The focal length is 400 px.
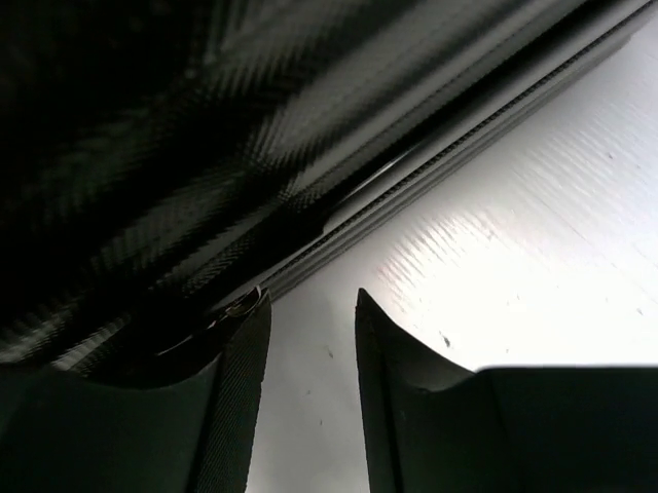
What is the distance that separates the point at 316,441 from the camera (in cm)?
21.0

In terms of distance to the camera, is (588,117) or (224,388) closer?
(224,388)

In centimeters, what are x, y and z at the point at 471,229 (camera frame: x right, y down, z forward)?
(7.6, -1.2, 21.5)

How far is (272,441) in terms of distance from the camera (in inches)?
8.36

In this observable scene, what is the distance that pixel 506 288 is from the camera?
0.208m

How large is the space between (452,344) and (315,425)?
0.084m

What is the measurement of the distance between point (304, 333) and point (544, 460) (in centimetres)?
19.3

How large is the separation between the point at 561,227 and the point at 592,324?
0.167 ft

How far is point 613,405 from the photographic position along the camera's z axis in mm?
32

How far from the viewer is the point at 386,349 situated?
0.293ft

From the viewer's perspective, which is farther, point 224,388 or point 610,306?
point 610,306

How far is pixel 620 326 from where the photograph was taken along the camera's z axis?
7.84 inches

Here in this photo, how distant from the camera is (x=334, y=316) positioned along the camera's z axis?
0.217 meters

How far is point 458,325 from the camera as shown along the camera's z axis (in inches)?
8.21

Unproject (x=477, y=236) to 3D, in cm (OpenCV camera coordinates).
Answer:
(7.9, -0.8, 21.4)

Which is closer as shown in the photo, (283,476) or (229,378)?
(229,378)

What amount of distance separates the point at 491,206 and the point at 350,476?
0.159m
